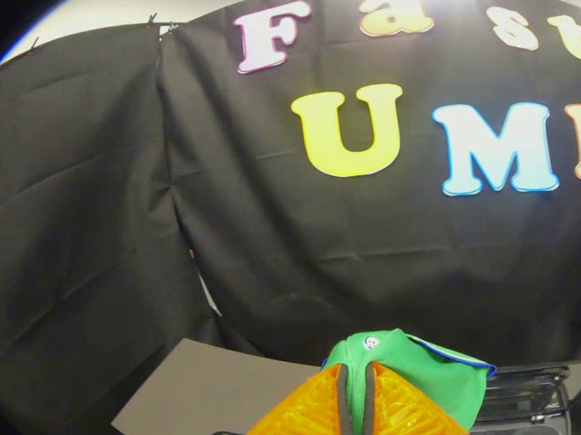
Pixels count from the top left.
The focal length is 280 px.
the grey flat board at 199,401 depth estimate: 348 mm
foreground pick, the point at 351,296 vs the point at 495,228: the point at 495,228
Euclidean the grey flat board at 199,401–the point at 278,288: 614 mm
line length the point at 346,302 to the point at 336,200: 392 mm
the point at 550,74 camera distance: 458 mm
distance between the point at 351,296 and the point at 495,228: 521 mm
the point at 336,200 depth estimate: 814 mm
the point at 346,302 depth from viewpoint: 893 mm
